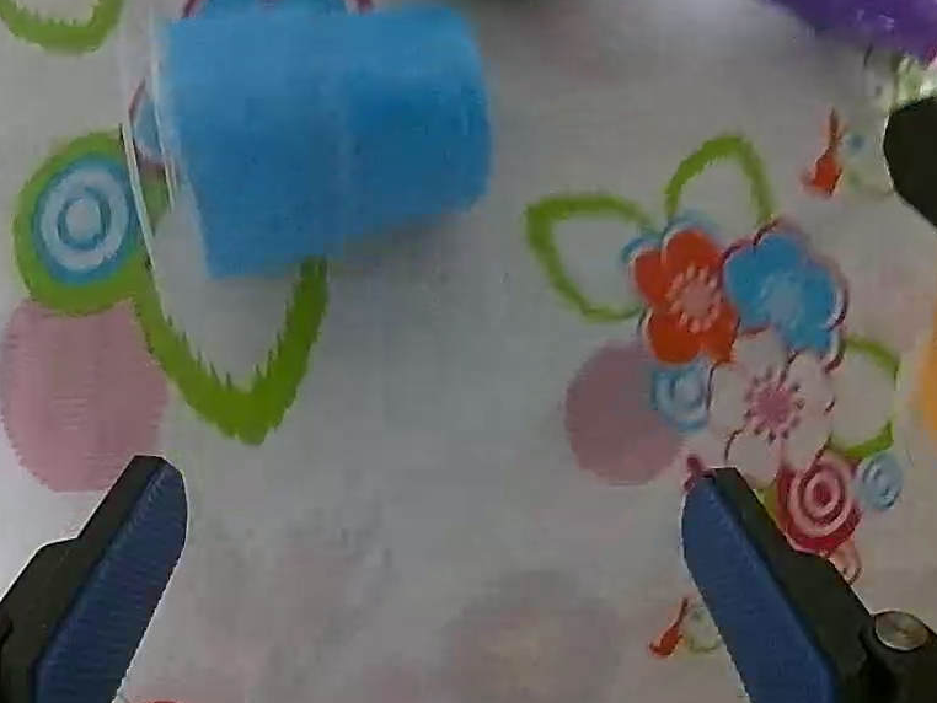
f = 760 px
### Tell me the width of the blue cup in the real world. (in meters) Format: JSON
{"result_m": 0.072}

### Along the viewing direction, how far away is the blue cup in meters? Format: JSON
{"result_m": 0.157}

